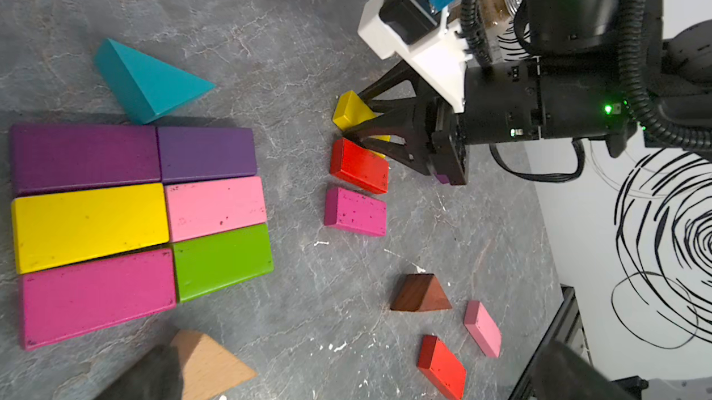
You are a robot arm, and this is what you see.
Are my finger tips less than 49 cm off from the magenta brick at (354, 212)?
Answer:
yes
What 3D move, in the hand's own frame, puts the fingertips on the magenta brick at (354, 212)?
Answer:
left by 0.1 cm, down by 9.8 cm and forward by 19.0 cm
